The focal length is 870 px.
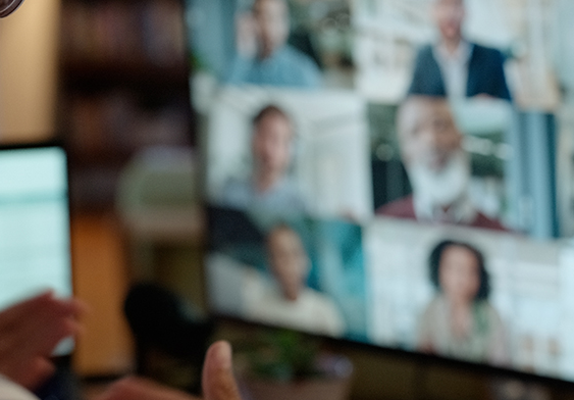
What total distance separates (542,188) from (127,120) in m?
4.17

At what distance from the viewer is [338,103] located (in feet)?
3.19

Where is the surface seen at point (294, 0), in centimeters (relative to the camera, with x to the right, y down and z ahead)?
(1, -23, 99)

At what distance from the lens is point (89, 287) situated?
12.8 ft

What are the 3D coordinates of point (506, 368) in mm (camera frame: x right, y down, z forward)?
(226, 174, 920)

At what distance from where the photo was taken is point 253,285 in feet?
3.61

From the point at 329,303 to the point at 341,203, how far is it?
0.12 m

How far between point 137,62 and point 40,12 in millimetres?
582

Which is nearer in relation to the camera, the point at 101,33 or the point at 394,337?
the point at 394,337

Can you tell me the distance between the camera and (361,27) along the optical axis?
3.12 ft

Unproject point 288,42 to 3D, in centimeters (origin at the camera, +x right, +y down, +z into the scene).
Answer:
(0, -18, 100)

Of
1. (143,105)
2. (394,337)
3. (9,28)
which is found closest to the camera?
(394,337)

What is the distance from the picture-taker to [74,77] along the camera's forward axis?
191 inches

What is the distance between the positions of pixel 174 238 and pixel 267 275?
1.58 metres

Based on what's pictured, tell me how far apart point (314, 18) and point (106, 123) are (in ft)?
13.2

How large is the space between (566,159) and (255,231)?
397 millimetres

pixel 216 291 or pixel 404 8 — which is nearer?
pixel 404 8

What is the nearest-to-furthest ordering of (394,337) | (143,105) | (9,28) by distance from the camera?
(394,337) → (9,28) → (143,105)

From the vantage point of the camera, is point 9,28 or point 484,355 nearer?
point 484,355

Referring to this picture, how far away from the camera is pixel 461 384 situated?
1.17 metres

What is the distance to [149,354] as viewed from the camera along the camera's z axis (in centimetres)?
111

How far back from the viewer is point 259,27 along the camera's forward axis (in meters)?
1.03

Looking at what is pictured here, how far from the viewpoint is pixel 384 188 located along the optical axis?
960 mm
